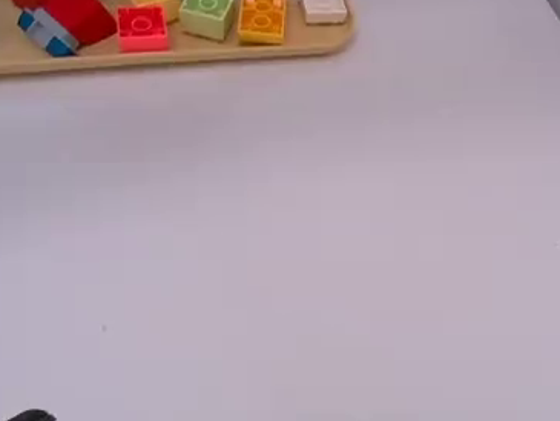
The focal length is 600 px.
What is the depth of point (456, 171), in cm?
41.2
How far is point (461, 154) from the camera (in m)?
0.422
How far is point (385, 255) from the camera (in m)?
0.367
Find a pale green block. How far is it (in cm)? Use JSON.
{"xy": [207, 14], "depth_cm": 42.8}
